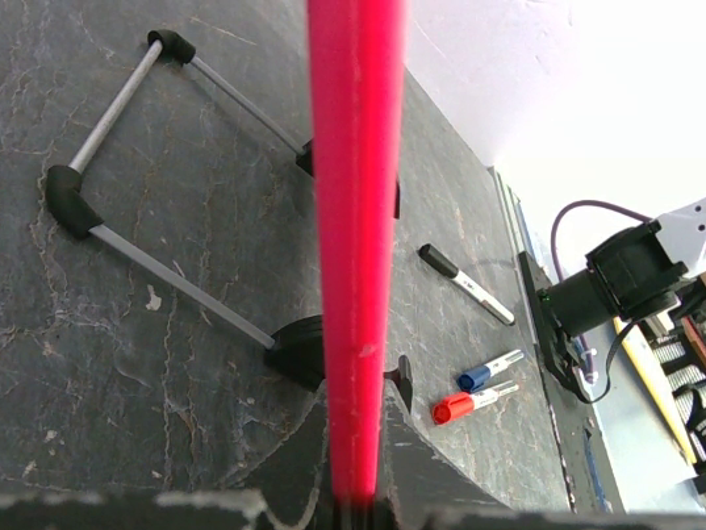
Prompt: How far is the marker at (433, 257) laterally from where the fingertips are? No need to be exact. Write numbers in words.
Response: Right: six centimetres

